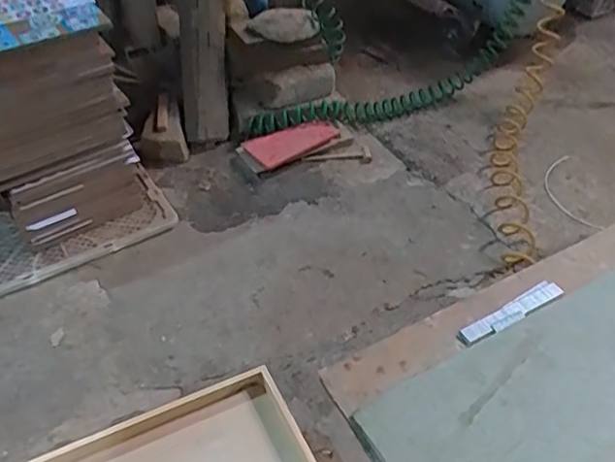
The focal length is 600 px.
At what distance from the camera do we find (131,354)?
1.079 metres

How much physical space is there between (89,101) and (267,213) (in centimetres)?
43.8

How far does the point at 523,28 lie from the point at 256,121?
2.560ft

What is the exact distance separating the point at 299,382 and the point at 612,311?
1.986 ft

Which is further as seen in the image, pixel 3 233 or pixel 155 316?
pixel 3 233

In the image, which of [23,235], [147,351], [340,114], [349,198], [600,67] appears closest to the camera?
[147,351]

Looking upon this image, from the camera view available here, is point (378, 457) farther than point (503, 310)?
No

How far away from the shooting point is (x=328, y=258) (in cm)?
123.9

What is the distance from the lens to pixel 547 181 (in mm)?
1410

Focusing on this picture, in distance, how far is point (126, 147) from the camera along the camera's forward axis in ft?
3.992

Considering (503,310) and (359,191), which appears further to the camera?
(359,191)

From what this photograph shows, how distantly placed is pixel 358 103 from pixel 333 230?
0.439 metres

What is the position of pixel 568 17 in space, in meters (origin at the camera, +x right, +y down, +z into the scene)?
(0.877, -0.714, 1.999)

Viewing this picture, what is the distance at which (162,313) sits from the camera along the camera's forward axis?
44.12 inches

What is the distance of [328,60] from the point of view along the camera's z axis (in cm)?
153.5

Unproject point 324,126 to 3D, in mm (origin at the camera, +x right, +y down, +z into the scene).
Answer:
(43, -263, 1501)

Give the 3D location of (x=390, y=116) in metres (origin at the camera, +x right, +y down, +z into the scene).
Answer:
(0.222, -0.305, 1.594)

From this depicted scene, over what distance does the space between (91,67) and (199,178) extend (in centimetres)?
46.2

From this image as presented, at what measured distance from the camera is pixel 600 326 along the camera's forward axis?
21.12 inches

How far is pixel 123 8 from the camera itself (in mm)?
1366

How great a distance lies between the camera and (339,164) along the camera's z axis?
146.2cm

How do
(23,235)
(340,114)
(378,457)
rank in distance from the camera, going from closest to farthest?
(378,457)
(23,235)
(340,114)

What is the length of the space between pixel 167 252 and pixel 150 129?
370 mm
